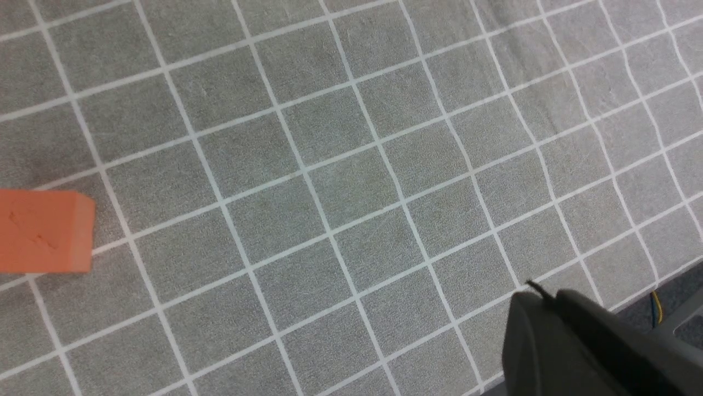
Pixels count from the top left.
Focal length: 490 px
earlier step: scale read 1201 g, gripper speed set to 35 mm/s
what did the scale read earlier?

the scale read 1201 g.

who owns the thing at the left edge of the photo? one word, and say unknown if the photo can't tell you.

unknown

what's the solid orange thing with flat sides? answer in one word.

block

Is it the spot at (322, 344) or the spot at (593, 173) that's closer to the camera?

spot at (322, 344)

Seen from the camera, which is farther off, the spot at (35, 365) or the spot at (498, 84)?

spot at (498, 84)

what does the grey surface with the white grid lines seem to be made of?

it looks like it's made of fabric.

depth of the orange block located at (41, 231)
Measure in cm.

21.3

